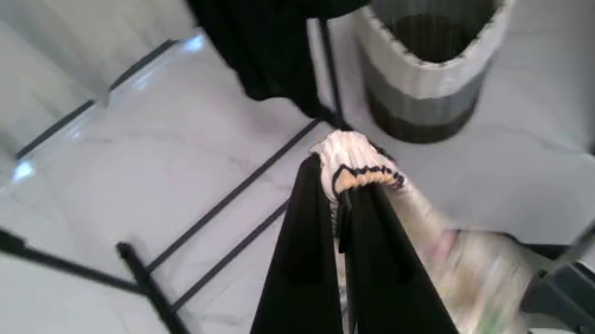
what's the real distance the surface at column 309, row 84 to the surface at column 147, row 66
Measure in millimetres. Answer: ~917 mm
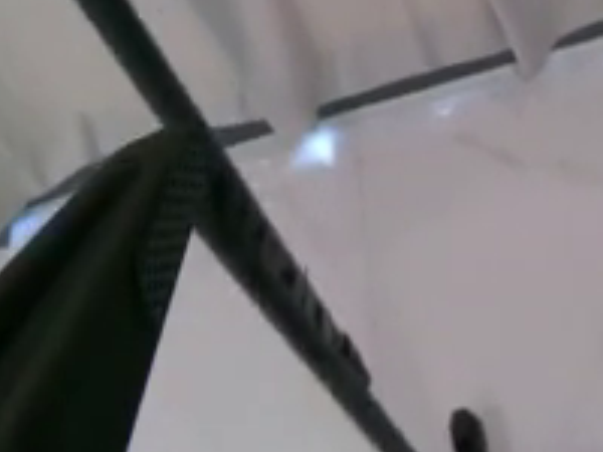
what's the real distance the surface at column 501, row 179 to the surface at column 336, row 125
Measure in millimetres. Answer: ~309 mm
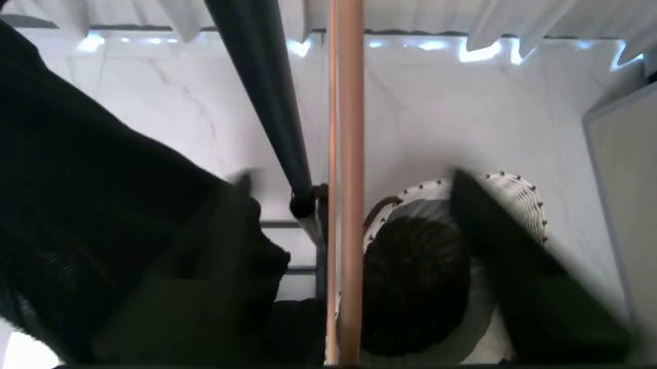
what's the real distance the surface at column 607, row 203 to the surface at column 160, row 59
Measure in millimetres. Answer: ~1579 mm
